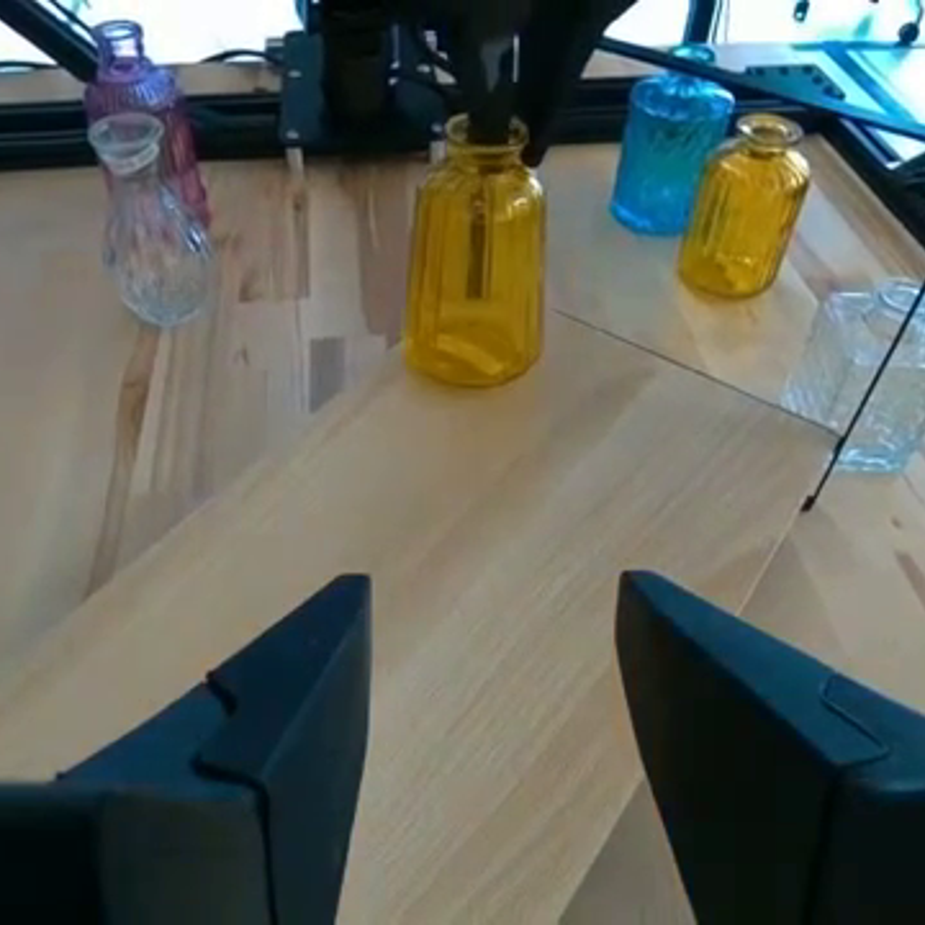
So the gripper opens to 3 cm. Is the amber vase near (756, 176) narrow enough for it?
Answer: No.
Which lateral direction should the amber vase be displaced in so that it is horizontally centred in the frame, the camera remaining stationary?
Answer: left
